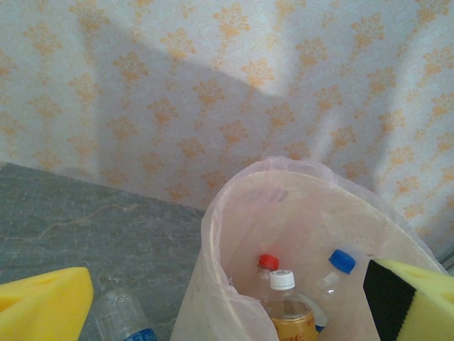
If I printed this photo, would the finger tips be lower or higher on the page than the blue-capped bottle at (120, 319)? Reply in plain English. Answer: In the photo, the finger tips appear higher than the blue-capped bottle at (120, 319).
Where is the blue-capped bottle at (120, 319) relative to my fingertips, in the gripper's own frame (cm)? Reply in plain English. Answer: Measured from the fingertips in the gripper's frame, the blue-capped bottle at (120, 319) lies 14.5 cm left, 27.7 cm down and 18.3 cm forward.
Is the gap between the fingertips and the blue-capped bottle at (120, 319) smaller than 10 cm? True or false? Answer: False.
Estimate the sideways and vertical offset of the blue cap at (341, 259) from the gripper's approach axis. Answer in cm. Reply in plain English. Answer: Aligning the claw with the blue cap at (341, 259) in the end effector's frame takes 15.1 cm right and 19.1 cm down.
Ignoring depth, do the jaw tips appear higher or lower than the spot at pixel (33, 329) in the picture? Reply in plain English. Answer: In the picture, the jaw tips appear higher than the spot at pixel (33, 329).
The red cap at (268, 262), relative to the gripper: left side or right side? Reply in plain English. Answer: The red cap at (268, 262) is positioned to the gripper's right.
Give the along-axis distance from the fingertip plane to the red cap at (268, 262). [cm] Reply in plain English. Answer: Only counting the approach direction, the red cap at (268, 262) is forward of the fingertip plane by 24.8 cm.
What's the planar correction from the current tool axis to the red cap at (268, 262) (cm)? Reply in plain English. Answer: In the gripper frame, pointing the fingers straight at the red cap at (268, 262) calls for a shift of 6.2 cm right and 23.3 cm down.
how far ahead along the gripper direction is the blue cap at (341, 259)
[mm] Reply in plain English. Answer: The forward offset of the blue cap at (341, 259) from the gripper's fingertips along the tool axis is 211 mm.
